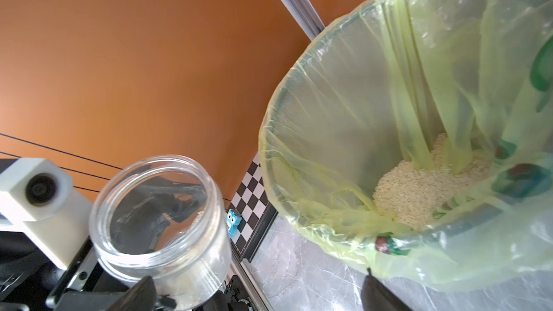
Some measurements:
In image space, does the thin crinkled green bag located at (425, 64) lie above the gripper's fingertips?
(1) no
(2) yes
2
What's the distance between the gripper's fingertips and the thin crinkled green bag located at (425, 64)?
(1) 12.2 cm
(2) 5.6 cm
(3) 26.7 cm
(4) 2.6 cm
3
